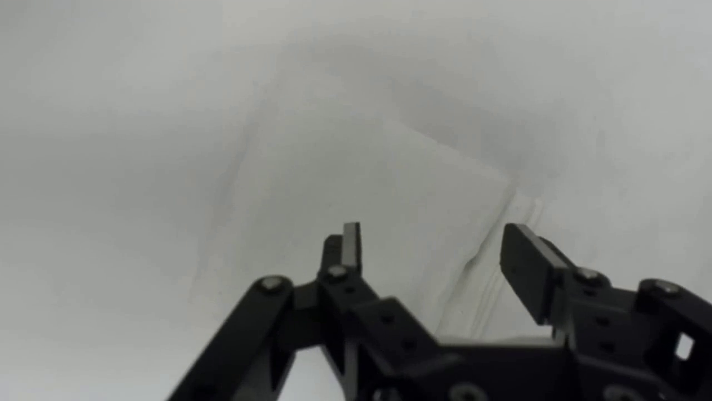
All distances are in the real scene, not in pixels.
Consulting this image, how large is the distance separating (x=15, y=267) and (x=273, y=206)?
0.158m

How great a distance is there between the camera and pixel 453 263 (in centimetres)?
26.3

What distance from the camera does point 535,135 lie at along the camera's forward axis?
25.9cm

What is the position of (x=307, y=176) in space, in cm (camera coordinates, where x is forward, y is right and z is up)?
(25.0, -3.1, 1.6)

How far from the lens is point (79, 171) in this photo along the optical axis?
0.239 m

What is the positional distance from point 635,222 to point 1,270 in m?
0.402

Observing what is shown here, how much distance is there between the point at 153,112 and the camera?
23.7 cm

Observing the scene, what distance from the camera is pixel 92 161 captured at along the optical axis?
23.9 cm

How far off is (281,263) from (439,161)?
0.118 m

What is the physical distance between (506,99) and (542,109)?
24 mm

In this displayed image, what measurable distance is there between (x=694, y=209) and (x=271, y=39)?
0.298 meters

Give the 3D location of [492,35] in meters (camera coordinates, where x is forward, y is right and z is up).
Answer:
(0.246, 0.081, 0.101)

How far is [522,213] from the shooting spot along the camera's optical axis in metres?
0.265

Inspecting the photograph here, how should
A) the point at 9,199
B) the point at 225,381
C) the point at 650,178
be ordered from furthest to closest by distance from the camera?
1. the point at 650,178
2. the point at 9,199
3. the point at 225,381

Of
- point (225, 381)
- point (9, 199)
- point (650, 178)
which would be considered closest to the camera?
point (225, 381)

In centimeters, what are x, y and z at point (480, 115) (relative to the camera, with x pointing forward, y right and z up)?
(25.4, 7.6, 5.4)

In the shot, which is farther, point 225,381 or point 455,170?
point 455,170

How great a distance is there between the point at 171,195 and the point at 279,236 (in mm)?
69

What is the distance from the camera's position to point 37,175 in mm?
238

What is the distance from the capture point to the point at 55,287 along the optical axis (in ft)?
0.817

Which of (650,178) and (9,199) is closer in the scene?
(9,199)

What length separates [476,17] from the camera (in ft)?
0.799
